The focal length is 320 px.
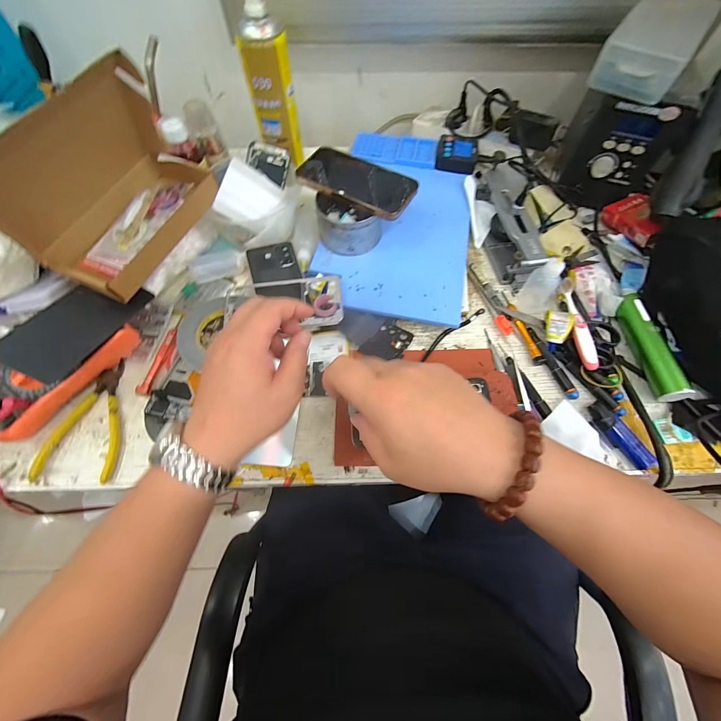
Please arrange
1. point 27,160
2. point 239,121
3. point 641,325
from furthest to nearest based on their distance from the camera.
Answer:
point 239,121 → point 641,325 → point 27,160

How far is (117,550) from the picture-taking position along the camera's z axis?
23.3 cm

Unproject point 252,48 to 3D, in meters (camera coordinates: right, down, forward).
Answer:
(-0.142, -0.411, 0.422)

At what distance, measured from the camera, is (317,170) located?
701 millimetres

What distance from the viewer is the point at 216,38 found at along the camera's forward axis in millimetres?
603

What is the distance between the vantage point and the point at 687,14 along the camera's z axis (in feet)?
1.350

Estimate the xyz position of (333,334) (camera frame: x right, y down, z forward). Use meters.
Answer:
(-0.037, -0.035, 0.435)

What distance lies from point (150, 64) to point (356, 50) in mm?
366

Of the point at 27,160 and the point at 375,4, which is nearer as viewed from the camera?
the point at 27,160

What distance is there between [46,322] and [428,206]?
53.2 cm

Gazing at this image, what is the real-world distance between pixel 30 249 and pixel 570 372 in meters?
0.646

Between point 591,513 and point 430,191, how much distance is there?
19.52 inches

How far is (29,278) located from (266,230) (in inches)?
11.82

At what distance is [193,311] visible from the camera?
446 millimetres

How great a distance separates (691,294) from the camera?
400 millimetres

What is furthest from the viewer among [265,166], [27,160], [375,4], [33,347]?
[375,4]

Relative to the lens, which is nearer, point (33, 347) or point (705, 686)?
point (705, 686)

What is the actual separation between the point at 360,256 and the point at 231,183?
0.664 ft

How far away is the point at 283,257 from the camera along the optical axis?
1.576ft

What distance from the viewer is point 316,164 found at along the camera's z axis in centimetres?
69.3

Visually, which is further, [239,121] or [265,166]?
[239,121]

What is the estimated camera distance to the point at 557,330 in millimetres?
413

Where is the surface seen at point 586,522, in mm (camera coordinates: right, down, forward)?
(143, 102, 203)
